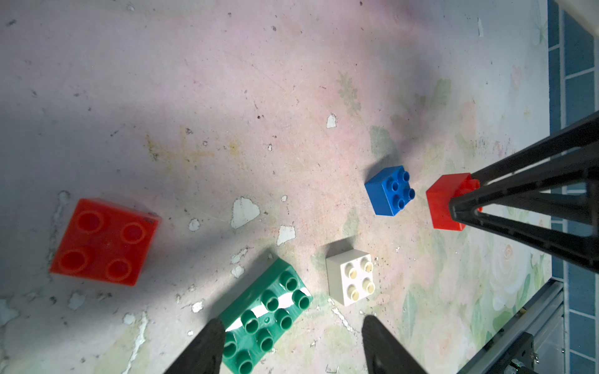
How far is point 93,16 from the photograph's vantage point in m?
0.104

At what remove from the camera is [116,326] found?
0.111 m

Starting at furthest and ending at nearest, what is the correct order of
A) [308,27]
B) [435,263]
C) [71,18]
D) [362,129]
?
[435,263]
[362,129]
[308,27]
[71,18]

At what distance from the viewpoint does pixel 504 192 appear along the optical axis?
135mm

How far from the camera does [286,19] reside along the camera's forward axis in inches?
5.90

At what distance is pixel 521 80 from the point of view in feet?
1.104

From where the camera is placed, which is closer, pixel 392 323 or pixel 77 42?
pixel 77 42

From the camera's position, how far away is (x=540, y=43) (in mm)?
369

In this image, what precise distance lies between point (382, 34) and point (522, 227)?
180 millimetres

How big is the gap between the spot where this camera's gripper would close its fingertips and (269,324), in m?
0.044

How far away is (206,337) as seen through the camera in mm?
78

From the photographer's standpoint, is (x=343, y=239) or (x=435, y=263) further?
(x=435, y=263)

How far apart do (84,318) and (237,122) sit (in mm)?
127

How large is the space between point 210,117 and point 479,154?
338 millimetres

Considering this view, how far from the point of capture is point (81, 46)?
0.334 feet

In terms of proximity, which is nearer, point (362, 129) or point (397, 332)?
point (362, 129)

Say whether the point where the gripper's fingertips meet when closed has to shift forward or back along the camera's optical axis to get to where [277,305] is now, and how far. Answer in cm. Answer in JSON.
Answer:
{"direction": "forward", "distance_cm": 3.2}

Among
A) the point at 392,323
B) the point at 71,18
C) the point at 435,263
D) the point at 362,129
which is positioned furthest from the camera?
the point at 435,263

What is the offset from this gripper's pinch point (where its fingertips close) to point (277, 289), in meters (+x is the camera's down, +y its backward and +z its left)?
(0.002, -0.037, 0.010)

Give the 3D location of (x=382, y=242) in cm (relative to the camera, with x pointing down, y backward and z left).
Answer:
(3.9, -20.0, -8.5)

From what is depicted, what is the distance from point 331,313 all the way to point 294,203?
0.092m

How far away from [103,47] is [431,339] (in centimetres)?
36.7

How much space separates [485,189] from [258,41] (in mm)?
180

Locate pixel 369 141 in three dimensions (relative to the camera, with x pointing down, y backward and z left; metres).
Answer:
(-0.049, -0.189, -0.069)

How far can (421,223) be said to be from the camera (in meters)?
0.227

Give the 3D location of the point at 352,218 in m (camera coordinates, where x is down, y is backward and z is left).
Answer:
(0.015, -0.182, -0.052)

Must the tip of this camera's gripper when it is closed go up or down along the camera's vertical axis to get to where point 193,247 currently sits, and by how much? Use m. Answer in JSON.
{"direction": "up", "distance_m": 0.024}
